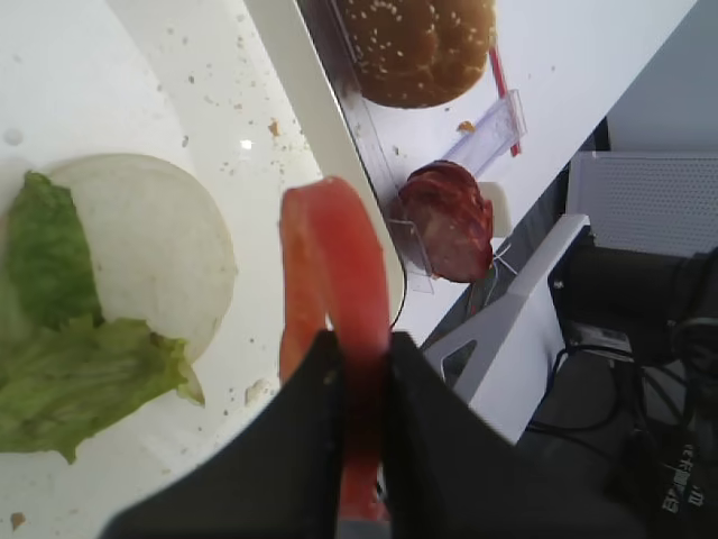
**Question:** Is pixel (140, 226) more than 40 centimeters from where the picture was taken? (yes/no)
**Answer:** No.

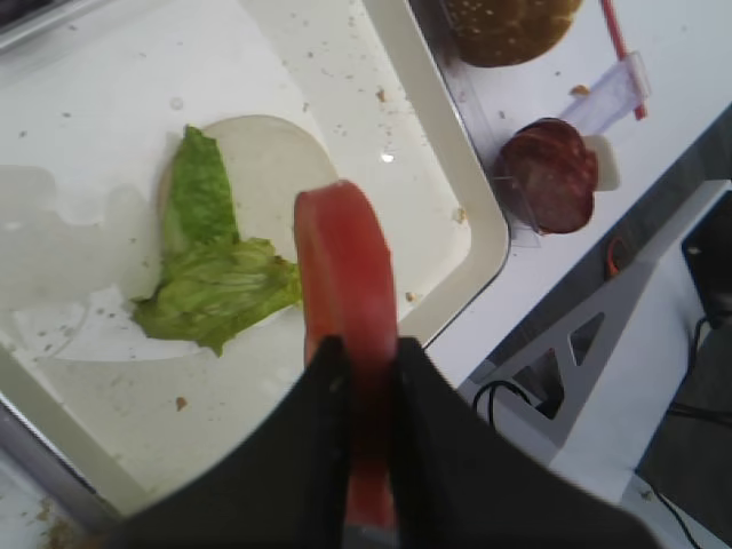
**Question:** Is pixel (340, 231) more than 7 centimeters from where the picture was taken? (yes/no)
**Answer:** Yes.

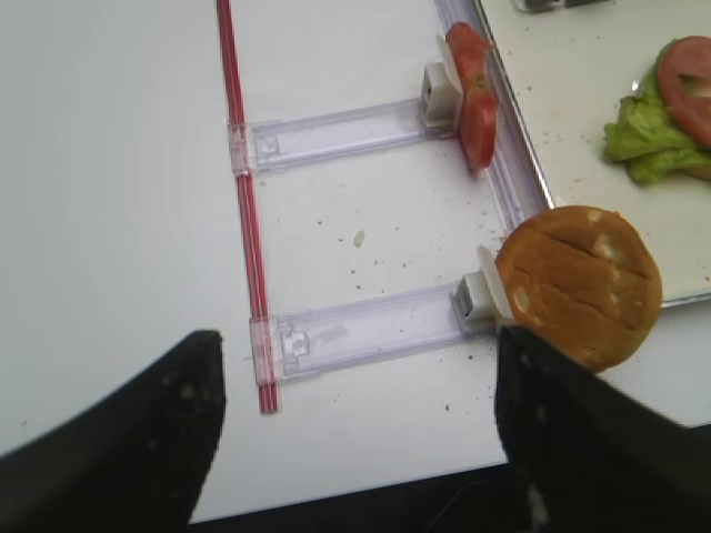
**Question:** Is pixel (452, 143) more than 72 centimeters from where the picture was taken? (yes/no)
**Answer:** No.

